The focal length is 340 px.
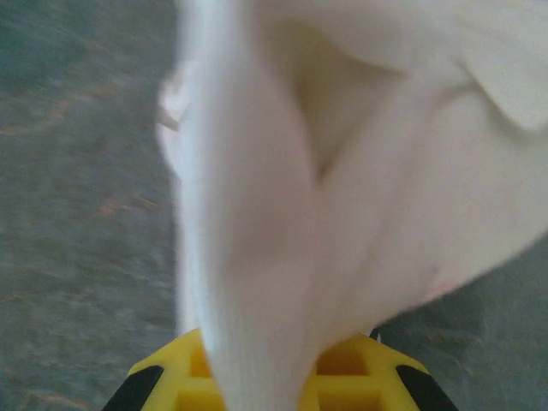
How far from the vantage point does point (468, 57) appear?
6.25 inches

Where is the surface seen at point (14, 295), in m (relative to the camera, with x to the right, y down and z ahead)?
(-0.257, 0.091, 0.324)

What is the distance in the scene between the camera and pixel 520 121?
0.503 feet

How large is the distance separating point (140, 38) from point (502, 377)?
325mm

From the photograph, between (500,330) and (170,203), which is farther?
(170,203)

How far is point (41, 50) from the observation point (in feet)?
1.048

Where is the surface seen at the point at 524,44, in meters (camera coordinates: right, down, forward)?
(0.115, -0.073, 0.154)

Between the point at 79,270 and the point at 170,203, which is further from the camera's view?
the point at 79,270

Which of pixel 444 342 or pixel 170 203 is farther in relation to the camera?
pixel 170 203

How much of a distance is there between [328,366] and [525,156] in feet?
0.473

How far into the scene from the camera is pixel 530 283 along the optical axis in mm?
157

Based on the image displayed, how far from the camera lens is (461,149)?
158 mm

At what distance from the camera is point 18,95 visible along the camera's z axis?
33.3cm

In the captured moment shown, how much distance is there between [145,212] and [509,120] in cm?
23.8

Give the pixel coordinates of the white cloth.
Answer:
[342,197]

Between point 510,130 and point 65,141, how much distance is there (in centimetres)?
33.5

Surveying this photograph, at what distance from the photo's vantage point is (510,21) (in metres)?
0.156

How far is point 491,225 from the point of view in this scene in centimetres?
15.9
